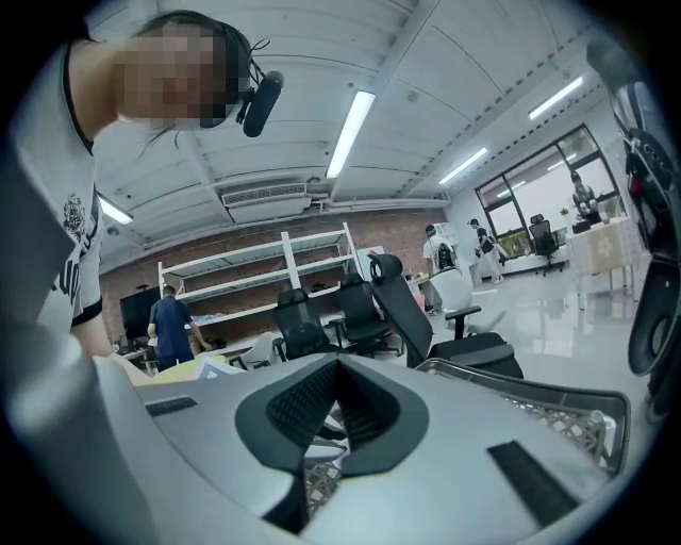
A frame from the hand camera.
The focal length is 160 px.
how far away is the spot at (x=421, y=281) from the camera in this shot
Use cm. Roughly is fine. 255cm
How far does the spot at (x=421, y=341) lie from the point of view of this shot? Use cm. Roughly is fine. 70cm
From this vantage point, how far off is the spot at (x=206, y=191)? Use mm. 1513mm
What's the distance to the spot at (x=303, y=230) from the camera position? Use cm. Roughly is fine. 268cm
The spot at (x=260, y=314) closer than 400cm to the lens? yes
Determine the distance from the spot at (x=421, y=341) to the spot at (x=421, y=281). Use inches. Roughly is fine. 83in
